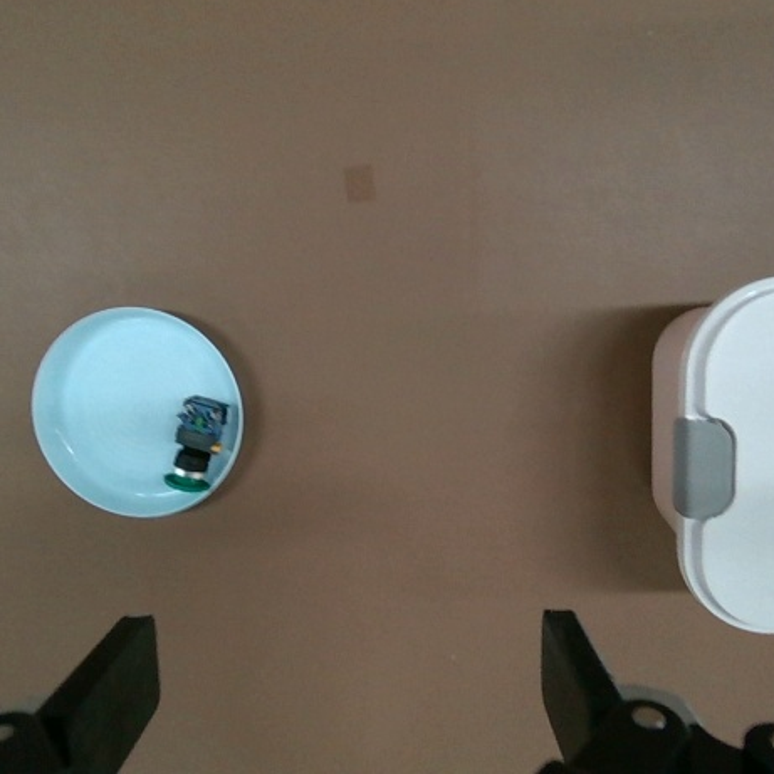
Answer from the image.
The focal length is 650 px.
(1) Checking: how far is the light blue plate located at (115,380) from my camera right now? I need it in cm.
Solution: 57.7 cm
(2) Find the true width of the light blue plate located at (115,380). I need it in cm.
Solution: 18.4 cm
